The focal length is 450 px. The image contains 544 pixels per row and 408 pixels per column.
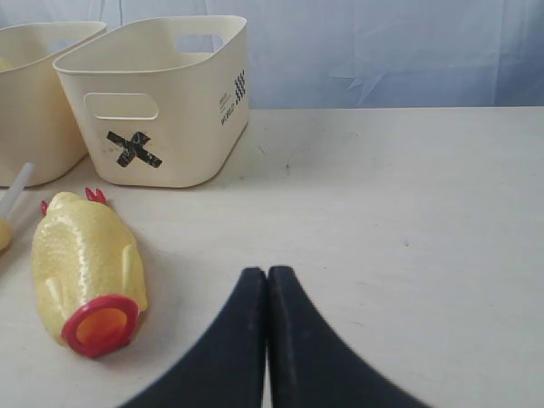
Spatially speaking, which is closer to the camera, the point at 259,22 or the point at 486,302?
the point at 486,302

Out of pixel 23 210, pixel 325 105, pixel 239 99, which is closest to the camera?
pixel 23 210

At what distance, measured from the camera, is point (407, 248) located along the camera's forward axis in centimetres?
40.7

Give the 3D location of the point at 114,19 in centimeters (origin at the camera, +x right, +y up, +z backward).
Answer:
(-28.2, 33.2, -78.9)

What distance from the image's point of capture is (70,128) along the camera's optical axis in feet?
1.789

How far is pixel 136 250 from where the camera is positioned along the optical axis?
0.373 m

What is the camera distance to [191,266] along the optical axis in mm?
410

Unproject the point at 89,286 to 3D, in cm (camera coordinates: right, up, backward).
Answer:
(-12.9, -5.8, -32.1)

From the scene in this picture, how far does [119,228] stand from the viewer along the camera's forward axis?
14.90 inches

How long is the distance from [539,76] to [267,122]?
1.422ft

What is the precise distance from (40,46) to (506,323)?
0.710 m

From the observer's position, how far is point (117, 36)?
58.2cm

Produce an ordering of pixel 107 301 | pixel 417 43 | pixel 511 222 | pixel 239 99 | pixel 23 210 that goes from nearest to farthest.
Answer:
pixel 107 301 → pixel 511 222 → pixel 23 210 → pixel 239 99 → pixel 417 43

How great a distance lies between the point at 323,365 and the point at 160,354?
0.949 ft

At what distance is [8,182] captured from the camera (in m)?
0.541

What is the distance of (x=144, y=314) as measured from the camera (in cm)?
36.8

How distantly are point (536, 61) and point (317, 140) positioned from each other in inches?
15.03

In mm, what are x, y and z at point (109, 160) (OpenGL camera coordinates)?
(-185, 49, -505)

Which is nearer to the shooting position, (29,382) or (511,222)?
(29,382)

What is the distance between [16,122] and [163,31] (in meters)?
0.254

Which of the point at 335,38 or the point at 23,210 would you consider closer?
the point at 23,210

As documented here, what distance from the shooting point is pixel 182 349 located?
1.107 ft

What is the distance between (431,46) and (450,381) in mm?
560
